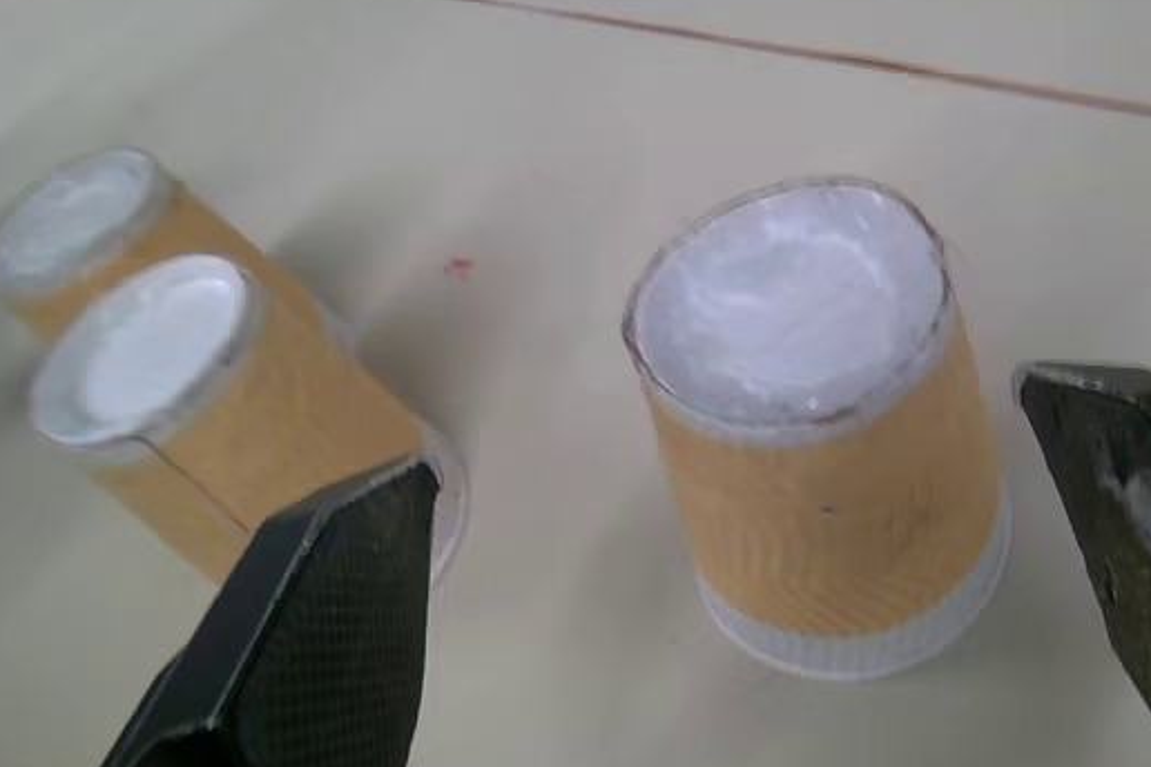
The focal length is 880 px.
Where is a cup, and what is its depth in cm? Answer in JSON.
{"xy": [821, 442], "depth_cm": 13.6}
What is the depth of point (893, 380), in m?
0.132
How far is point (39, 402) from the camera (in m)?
0.185
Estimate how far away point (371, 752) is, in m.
0.075
